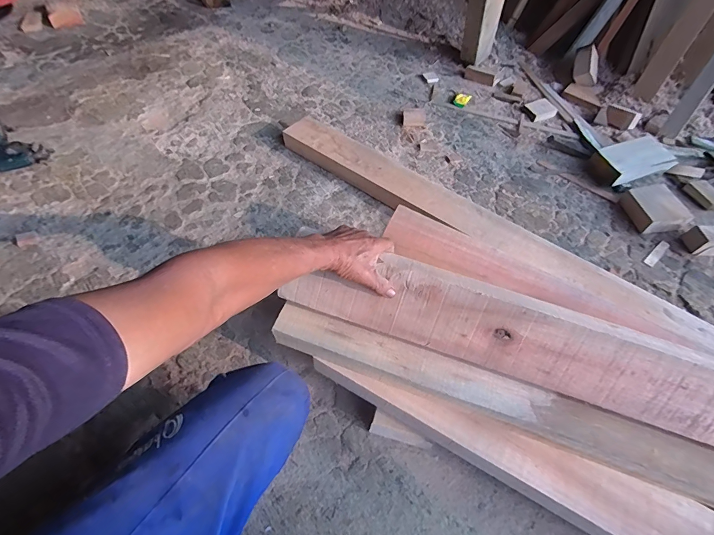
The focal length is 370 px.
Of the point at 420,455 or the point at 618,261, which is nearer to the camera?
the point at 420,455

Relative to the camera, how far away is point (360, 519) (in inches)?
25.61

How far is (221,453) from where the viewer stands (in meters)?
0.455

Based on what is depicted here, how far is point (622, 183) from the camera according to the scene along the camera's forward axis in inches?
45.71

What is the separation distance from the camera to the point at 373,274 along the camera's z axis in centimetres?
56.7

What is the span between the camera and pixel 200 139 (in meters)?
1.243

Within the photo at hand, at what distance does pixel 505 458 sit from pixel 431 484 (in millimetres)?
156

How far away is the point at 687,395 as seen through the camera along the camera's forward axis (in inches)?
21.88

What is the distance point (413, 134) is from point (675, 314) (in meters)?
0.908

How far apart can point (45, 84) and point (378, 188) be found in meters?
1.295

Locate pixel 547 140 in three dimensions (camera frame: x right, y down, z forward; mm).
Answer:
(667, -445, 1301)

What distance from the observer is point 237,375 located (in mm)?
555

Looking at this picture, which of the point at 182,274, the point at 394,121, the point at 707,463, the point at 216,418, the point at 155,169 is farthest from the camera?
the point at 394,121

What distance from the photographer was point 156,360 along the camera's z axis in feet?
0.946

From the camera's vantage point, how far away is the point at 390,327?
62.1cm

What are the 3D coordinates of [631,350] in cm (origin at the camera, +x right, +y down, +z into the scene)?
(40.9, 12.4, 55.2)

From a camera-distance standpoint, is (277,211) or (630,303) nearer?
(630,303)

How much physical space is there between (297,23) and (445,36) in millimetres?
696

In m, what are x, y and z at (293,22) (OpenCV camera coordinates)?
(-0.301, -1.167, 1.769)

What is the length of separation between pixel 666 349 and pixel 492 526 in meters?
0.412

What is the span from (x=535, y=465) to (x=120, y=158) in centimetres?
136.7

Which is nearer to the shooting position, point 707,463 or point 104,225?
point 707,463

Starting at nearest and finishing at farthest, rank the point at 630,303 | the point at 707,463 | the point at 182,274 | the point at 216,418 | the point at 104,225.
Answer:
the point at 182,274 → the point at 216,418 → the point at 707,463 → the point at 630,303 → the point at 104,225
